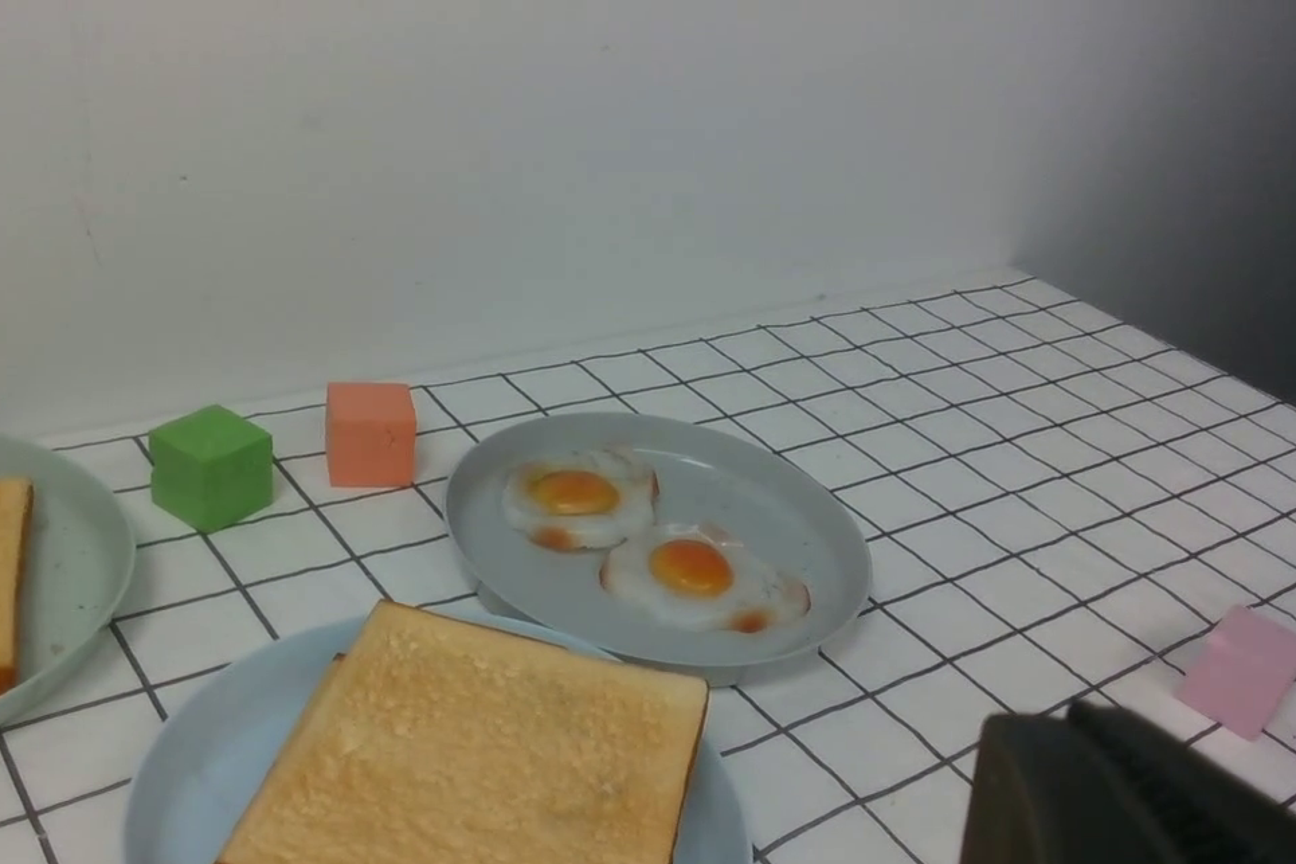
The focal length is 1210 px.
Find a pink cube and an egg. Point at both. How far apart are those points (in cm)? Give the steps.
Pink cube: at (1240, 676), depth: about 53.6 cm
Egg: at (678, 573), depth: about 56.1 cm
Gap in the image plane: about 24.8 cm
Depth gap = 56.1 - 53.6 = 2.5 cm
Straight-line distance = sqrt(gap in the image plane^2 + depth gap^2) = sqrt(24.8^2 + 2.5^2) = 24.9 cm
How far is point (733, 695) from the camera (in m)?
0.498
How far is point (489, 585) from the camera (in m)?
0.510
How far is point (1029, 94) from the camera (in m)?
0.868
